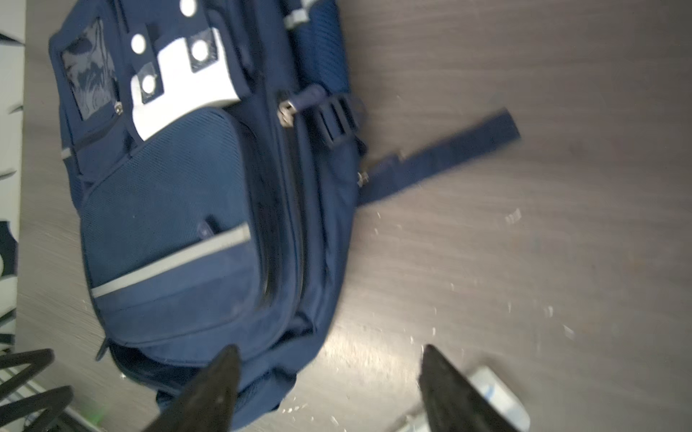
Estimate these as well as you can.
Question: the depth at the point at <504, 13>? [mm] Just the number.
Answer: 196

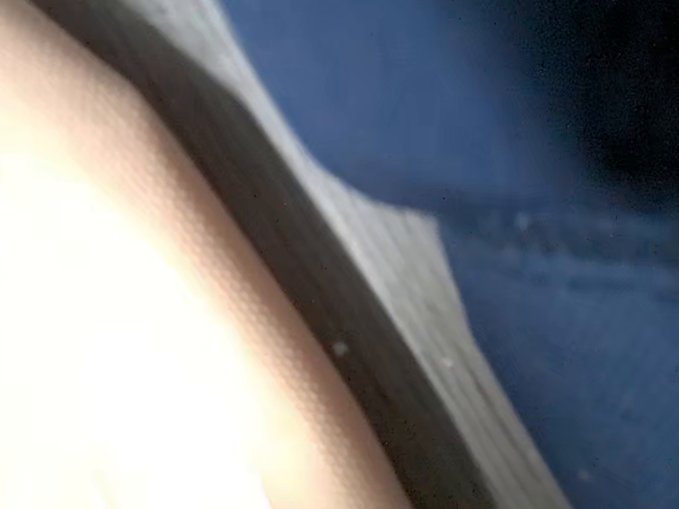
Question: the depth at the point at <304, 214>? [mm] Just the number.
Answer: 83

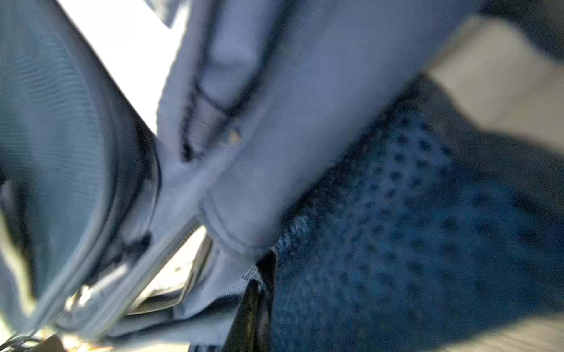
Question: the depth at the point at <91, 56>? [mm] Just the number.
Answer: 70

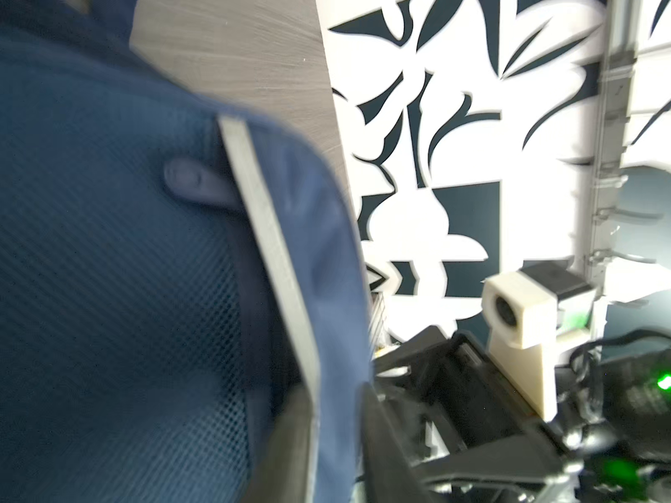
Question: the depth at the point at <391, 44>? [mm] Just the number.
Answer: 526

